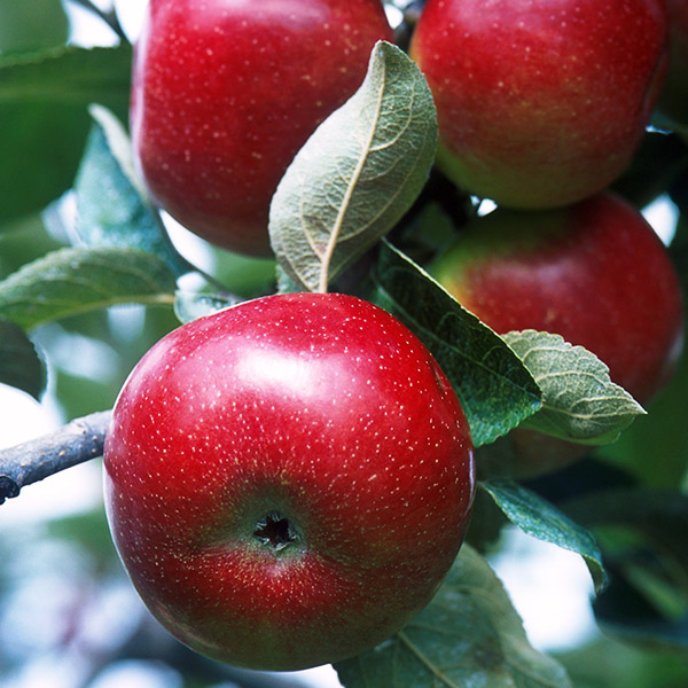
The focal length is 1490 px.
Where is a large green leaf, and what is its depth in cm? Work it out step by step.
Pixel: (354, 173)
Edges: (292, 279), (416, 68)
Span in the image = √((416 − 292)² + (279 − 68)²) = 245 px
True span ≈ 5.7 cm
Distance from the camera = focal length × true span / span in the image = 1490 × 5.7 / 245 = 34.7 cm
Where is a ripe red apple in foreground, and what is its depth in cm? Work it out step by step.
Pixel: (287, 479)
Edges: (208, 651), (369, 304)
Span in the image = √((369 − 208)² + (651 − 304)²) = 383 px
True span ≈ 7.8 cm
Distance from the camera = focal length × true span / span in the image = 1490 × 7.8 / 383 = 30.3 cm
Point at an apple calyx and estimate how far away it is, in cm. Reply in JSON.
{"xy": [275, 532], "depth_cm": 31.0}
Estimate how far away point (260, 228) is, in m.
0.394
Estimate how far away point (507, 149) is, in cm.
37.3
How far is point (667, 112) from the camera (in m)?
0.437
